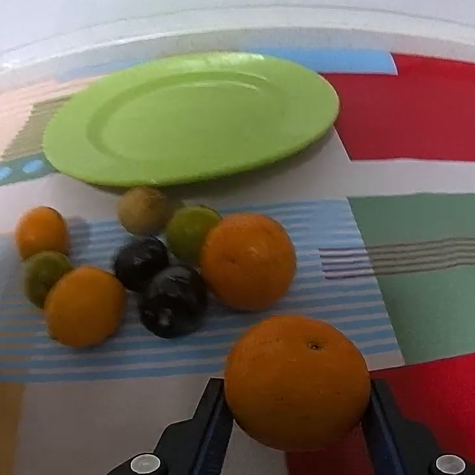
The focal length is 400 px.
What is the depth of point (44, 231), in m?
0.17
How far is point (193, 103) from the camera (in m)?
0.29
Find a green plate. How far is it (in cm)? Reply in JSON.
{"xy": [202, 116], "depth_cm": 27.5}
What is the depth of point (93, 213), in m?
0.21
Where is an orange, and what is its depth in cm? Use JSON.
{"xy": [296, 375], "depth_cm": 9.7}
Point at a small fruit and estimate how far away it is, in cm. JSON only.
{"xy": [84, 305], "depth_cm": 14.3}
